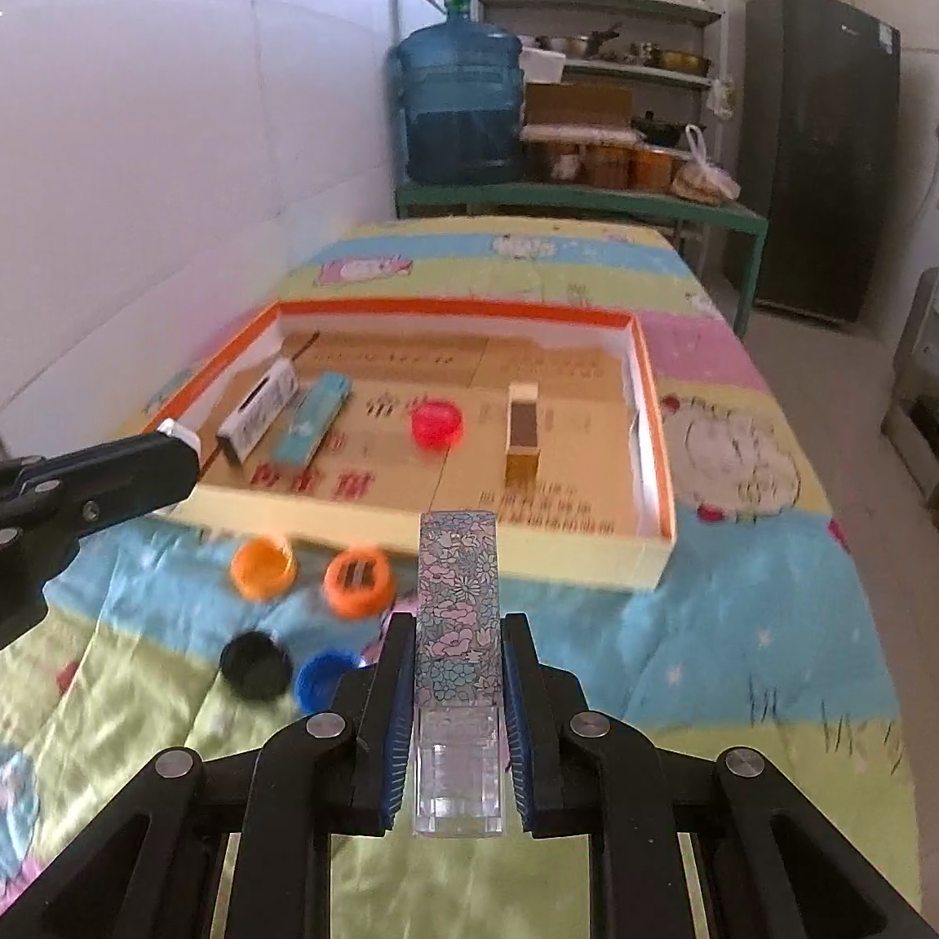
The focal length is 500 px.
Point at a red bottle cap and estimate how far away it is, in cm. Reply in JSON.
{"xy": [437, 422], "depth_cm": 28.1}
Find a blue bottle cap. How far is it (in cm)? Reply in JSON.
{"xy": [319, 677], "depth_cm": 18.2}
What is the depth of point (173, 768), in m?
0.06
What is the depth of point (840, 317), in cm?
165.3
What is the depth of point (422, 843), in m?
0.14
